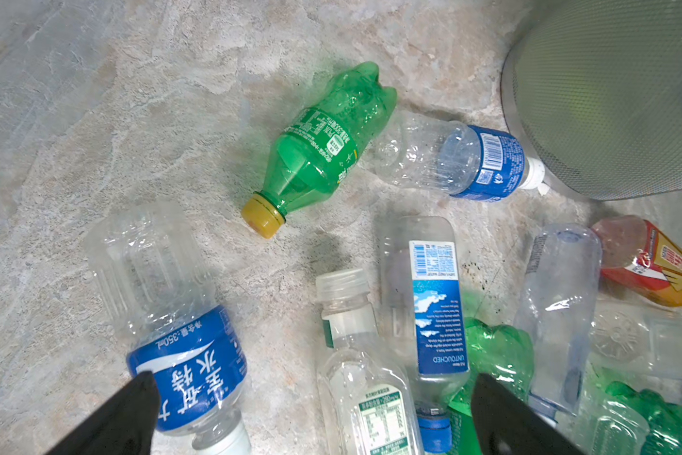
Picture this frame reflected across its vertical center line. On which side of the green plastic bottle at column 316, row 149, left or right, does the blue-labelled bottle at column 193, row 378 land?
Right.
Sweeping upward from the bottom border of the picture, would the blue-labelled bottle at column 193, row 378 be reached before the green plastic bottle at column 316, row 149?
Yes.
If the blue-labelled bottle at column 193, row 378 were dragged vertically to the bottom of the photo, would the bottom-left quarter contain it?
Yes.
